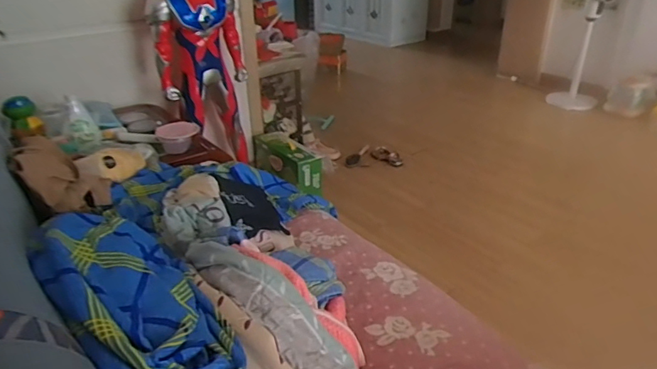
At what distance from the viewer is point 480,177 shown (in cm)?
234.6

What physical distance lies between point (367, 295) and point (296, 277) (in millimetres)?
279

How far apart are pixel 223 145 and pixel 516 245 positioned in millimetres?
1301

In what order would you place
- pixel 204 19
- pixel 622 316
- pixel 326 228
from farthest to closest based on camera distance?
pixel 204 19, pixel 622 316, pixel 326 228

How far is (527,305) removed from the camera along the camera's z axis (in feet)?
5.246

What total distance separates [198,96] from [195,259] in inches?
47.67

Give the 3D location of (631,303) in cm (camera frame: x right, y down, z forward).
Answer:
(95.5, 37.5, 153.1)

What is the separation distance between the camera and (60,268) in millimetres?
507

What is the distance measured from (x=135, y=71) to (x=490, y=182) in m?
1.615

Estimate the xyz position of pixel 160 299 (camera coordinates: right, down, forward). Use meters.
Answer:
(-0.194, 0.133, 0.561)

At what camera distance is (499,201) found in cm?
213.5

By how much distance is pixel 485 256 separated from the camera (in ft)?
6.092

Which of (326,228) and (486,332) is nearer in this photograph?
(486,332)

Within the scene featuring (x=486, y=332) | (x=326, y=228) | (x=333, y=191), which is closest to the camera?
(x=486, y=332)

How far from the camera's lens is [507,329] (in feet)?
5.008

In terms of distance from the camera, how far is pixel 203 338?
1.747ft

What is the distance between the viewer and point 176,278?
2.105ft

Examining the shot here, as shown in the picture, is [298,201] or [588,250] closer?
[298,201]

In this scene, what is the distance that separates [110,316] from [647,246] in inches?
70.06

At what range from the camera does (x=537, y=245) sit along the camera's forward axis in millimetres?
1852

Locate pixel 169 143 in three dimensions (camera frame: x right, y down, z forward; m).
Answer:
(-0.473, -0.123, 1.449)

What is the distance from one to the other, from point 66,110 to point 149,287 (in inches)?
38.16
